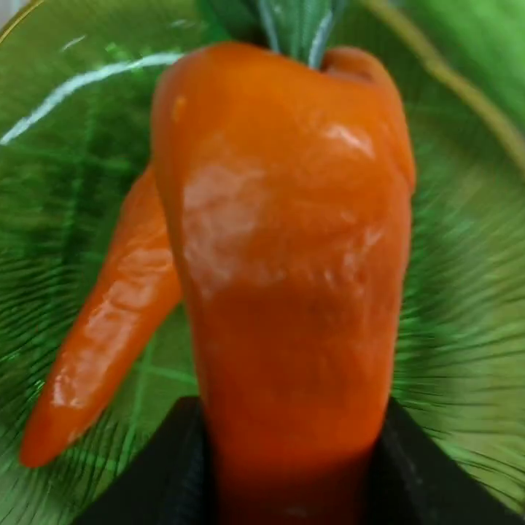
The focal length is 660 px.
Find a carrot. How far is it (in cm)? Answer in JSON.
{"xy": [133, 300], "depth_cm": 20.1}
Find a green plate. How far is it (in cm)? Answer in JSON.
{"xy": [19, 159], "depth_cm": 22.9}
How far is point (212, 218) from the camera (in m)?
0.078
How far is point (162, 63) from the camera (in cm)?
21.4
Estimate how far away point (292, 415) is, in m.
0.088
